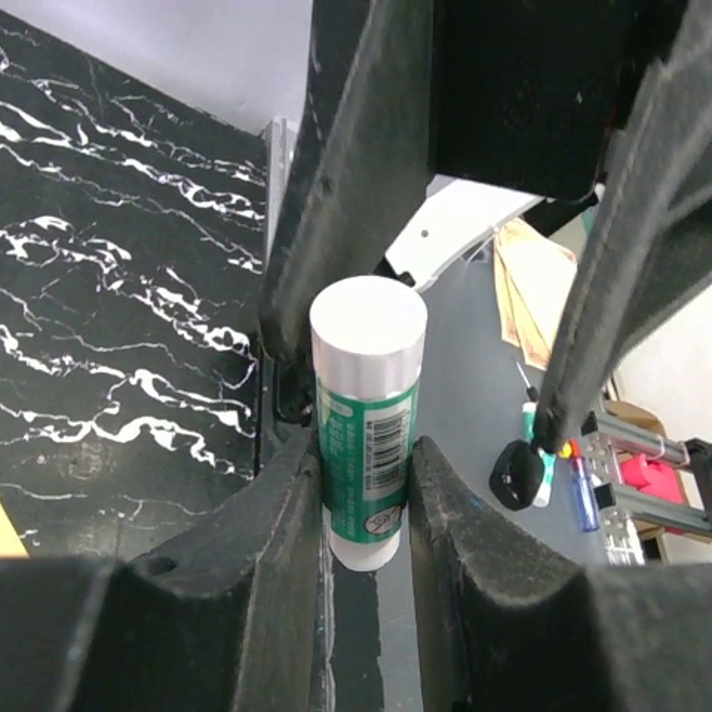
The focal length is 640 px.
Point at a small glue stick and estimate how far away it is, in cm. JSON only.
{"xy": [370, 315], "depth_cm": 10.8}
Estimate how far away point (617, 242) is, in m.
0.091
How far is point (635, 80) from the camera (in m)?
0.135
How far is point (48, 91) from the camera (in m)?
0.574
